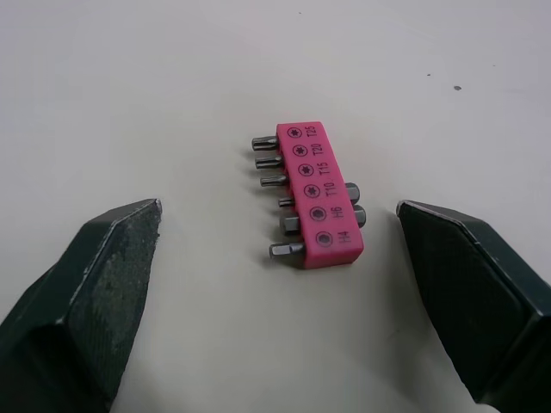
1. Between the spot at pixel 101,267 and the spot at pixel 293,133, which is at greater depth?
The spot at pixel 293,133.
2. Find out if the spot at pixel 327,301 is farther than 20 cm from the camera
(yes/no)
No.
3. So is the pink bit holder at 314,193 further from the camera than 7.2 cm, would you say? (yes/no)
Yes.
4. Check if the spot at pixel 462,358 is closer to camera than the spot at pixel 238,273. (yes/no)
Yes.
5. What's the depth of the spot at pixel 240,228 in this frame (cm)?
Approximately 10.1 cm.
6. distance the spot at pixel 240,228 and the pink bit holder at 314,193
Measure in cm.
Approximately 2.5 cm.
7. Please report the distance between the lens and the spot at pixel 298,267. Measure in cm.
Approximately 9.6 cm.
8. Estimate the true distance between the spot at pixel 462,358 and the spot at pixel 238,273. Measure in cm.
Approximately 5.7 cm.
